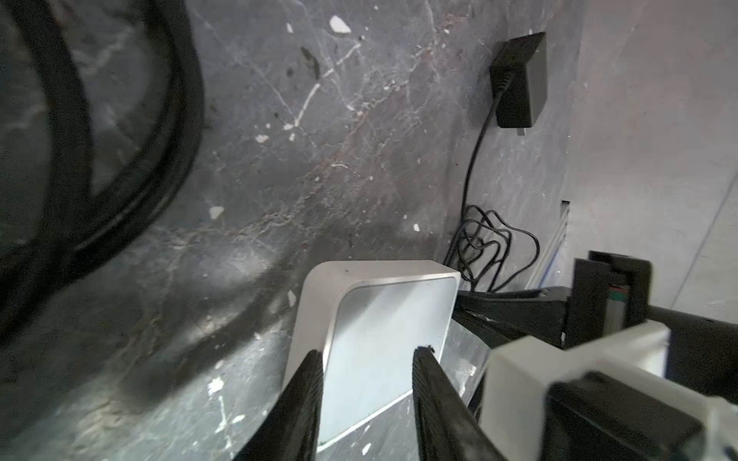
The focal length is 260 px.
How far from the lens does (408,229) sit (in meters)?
0.155

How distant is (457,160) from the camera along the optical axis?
0.177m

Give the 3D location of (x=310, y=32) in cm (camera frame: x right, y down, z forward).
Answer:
(-2.0, -6.1, 9.0)

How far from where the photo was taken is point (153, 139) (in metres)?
0.062

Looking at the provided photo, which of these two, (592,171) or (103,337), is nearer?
(103,337)

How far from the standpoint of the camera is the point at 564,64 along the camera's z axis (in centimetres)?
30.3

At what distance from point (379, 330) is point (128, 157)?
10.3cm

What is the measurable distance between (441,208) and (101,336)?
0.546 feet

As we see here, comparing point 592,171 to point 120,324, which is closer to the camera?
point 120,324

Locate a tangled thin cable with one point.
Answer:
(487, 239)

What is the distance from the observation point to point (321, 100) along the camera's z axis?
9.9 cm

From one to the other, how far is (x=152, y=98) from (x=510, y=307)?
0.604 feet

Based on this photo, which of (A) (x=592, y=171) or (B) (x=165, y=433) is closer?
(B) (x=165, y=433)

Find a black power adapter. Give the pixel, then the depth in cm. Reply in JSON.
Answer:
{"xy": [519, 80], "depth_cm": 17.3}

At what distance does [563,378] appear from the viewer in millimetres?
74

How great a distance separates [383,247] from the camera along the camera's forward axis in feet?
0.466

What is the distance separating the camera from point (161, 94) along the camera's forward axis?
0.218 feet

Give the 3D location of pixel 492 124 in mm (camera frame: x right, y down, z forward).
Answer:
(99, -70, 205)

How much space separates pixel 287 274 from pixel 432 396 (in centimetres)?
6.5
